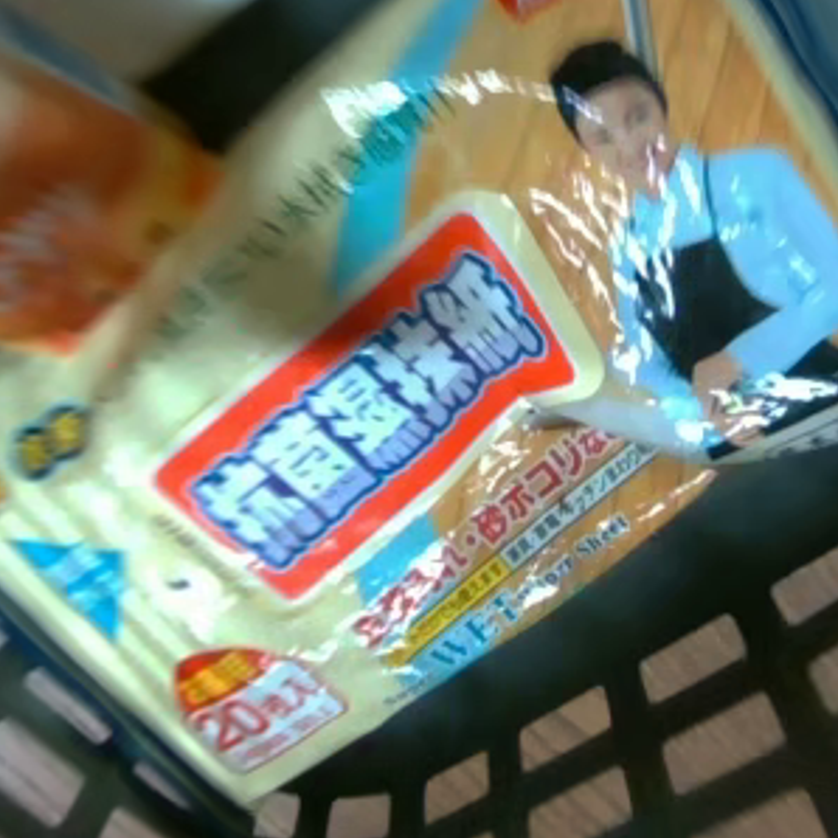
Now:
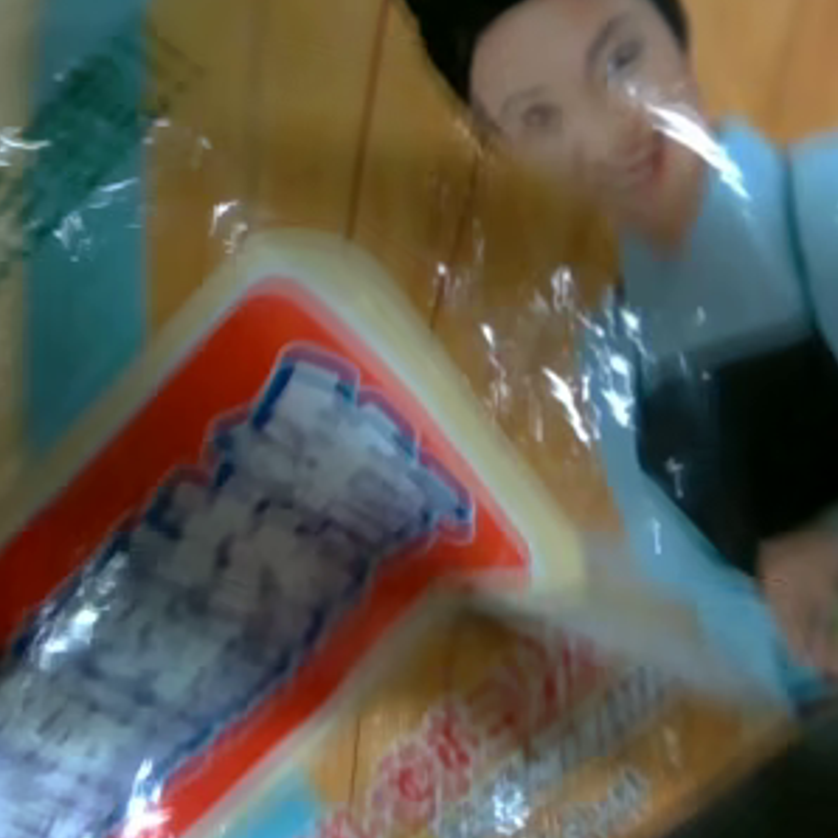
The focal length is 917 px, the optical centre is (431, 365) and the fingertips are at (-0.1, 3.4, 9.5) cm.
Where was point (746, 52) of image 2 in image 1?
[690, 117]
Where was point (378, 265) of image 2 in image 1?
[516, 211]
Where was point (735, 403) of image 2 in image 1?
[680, 273]
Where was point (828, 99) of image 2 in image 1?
[724, 138]
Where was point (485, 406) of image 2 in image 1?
[560, 288]
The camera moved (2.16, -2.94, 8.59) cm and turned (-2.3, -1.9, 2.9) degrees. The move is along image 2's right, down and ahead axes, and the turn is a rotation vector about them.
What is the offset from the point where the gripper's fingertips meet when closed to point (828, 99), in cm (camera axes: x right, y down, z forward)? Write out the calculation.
Same point in image 1: (724, 138)
Lens distortion: small
Without the rotation = (724, 138) rotated by (2.3, 1.9, -2.9) degrees = (748, 80)
Shift in x = 748 − 828 = -80 px
Pixels from centre = 748 − 431 = 317 px
Depth = (focal length × move right − pixels from centre × move ahead) ÷ shift = (917 × 2.16 − 317 × 8.59) ÷ (-80) = (1980.72 − 2723.03) ÷ (-80) = -742.31 ÷ (-80) = 9.3 cm
Right of the camera = (x − centre x) × depth ÷ focal length = (828 − 431) × 9.3 ÷ 917 = 4.0 cm
Down from the camera = (y − centre y) × depth ÷ focal length = (99 − 365) × 9.3 ÷ 917 = -2.7 cm
Offset = (right, down, depth) − fingertips = (4.0, -2.7, 9.3) − (-0.1, 3.4, 9.5) = (4.1, -6.1, -0.2) cm
If I closed now, would that point be between the fingertips? no
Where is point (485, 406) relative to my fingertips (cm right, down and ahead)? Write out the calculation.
Same point in image 1: (560, 288)
Lens distortion: small
Without the rotation = (560, 288) rotated by (2.3, 1.9, -2.9) degrees = (587, 243)
Shift in y = 243 − 406 = -163 px
Pixels from centre = 243 − 365 = -122 px
Depth = (focal length × move down − pixels from centre × move ahead) ÷ shift = (917 × (-2.94) − (-122) × 8.59) ÷ (-163) = (-2695.98 − (-1047.98)) ÷ (-163) = -1648 ÷ (-163) = 10.1 cm
Right of the camera = (x − centre x) × depth ÷ focal length = (485 − 431) × 10.1 ÷ 917 = 0.6 cm
Down from the camera = (y − centre y) × depth ÷ focal length = (406 − 365) × 10.1 ÷ 917 = 0.5 cm
Offset = (right, down, depth) − fingertips = (0.6, 0.5, 10.1) − (-0.1, 3.4, 9.5) = (0.7, -2.9, 0.6) cm
If I closed now, would that point be between the fingertips? no
